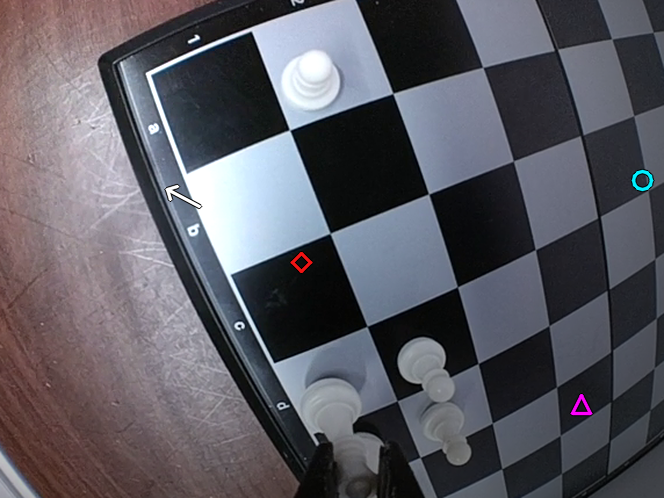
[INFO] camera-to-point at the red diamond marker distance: 11.4 cm
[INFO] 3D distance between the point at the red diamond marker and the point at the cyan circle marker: 13.8 cm
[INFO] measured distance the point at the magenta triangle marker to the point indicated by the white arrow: 18.3 cm
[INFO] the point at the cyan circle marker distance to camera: 12.3 cm
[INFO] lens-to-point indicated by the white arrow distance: 10.5 cm
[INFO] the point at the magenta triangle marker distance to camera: 14.2 cm
